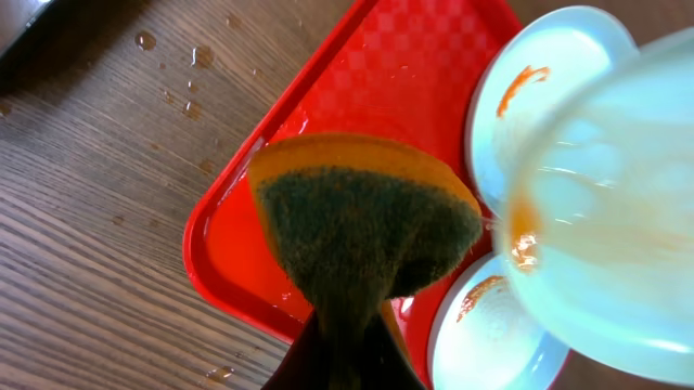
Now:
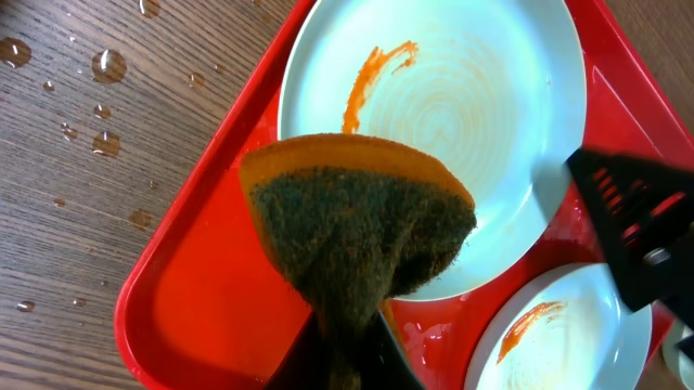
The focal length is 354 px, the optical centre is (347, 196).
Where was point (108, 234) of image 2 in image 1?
[182, 174]
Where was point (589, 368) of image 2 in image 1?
[529, 342]
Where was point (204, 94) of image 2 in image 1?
[261, 84]
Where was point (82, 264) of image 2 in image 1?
[161, 195]
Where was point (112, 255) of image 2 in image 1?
[182, 190]
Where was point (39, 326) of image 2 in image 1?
[123, 237]
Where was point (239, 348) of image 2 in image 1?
[261, 278]
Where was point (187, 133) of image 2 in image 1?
[246, 109]
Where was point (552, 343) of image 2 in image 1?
[500, 314]
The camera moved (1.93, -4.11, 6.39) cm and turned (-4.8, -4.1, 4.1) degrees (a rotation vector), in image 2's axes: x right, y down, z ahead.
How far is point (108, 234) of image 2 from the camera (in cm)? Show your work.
Match in image 1: (182, 174)
Lens distortion: small
Corrected for the turn = (182, 174) rotated by (4.8, 4.1, -4.1) degrees = (209, 156)
Disparity in x = 209 - 108 = 101 px
Pixels from centre = 209 - 347 = -138 px
Depth = (focal length × move right - pixels from centre × move ahead) / disparity = (354 × 1.93 - (-138) × 6.39) / 101 = (683.22 - (-881.82)) / 101 = 1565.04 / 101 = 15.5 cm
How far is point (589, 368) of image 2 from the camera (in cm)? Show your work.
Match in image 1: (529, 342)
Lens distortion: small
Corrected for the turn = (529, 342) rotated by (4.8, 4.1, -4.1) degrees = (566, 299)
Disparity in y = 299 - 368 = -69 px
Pixels from centre = 299 - 196 = 103 px
Depth = (focal length × move down - pixels from centre × move ahead) / disparity = (354 × (-4.11) - 103 × 6.39) / (-69) = (-1454.94 - 658.17) / (-69) = -2113.11 / (-69) = 30.6 cm
